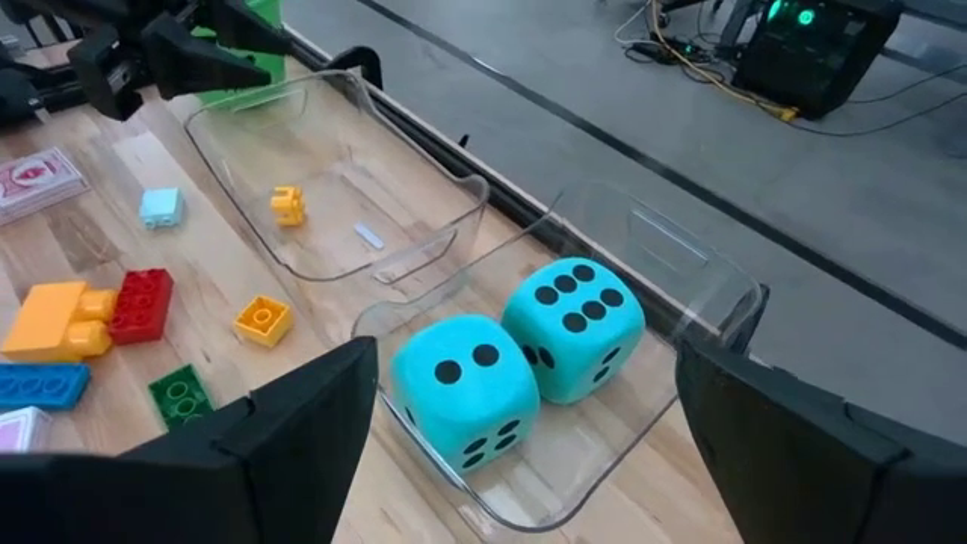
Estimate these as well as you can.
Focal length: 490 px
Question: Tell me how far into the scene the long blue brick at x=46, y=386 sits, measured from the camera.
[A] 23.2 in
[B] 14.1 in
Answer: [B]

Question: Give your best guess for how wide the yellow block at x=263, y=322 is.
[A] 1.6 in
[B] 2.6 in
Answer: [A]

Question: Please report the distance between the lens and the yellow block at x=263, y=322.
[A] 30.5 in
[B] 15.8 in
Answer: [B]

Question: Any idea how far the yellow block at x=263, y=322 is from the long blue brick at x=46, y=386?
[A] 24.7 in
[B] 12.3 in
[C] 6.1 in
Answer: [C]

